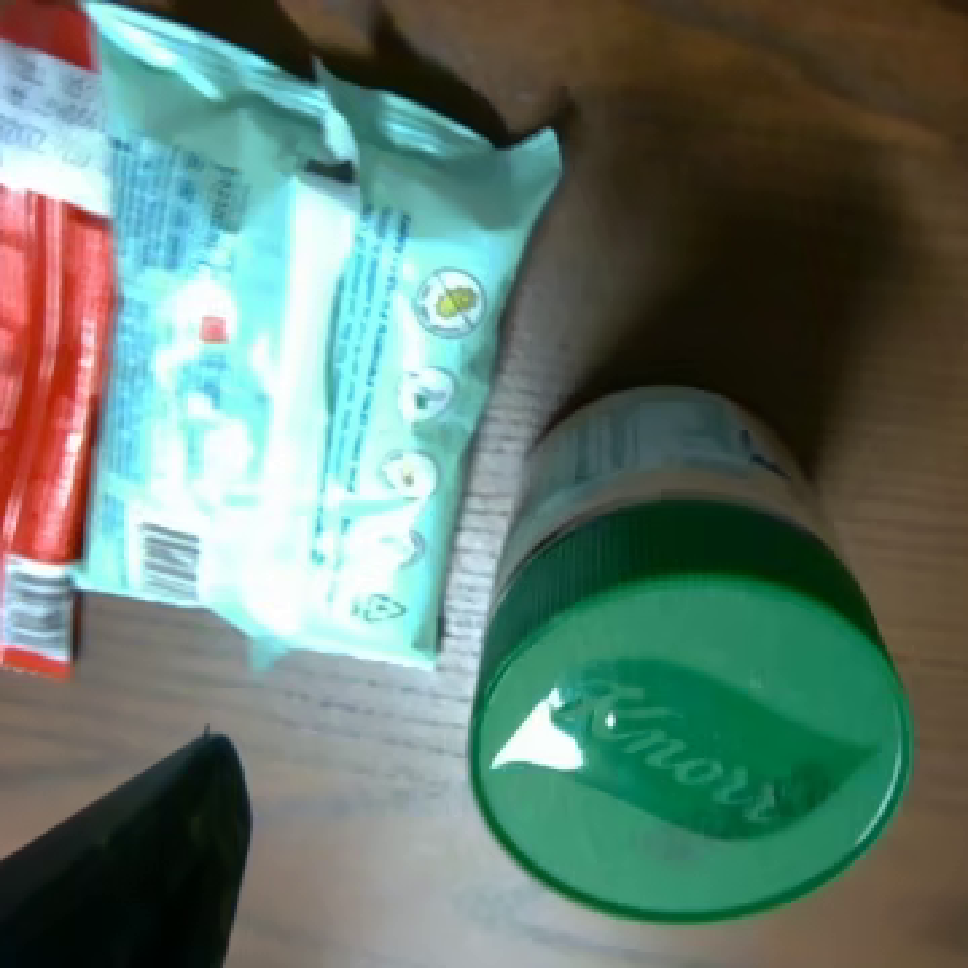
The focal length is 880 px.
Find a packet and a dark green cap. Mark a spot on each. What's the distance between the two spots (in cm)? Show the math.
Packet: at (6, 595), depth ≈ 20.0 cm
Dark green cap: at (692, 724), depth ≈ 12.6 cm
Offset in the image plane ≈ 15.2 cm
Depth offset = 20.0 - 12.6 = 7.4 cm
Straight-line distance = sqrt(offset in the image plane^2 + depth offset^2) = sqrt(15.2^2 + 7.4^2) = 16.9 cm
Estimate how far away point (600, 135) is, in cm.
17.1
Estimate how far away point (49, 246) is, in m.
0.168
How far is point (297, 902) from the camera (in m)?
0.256
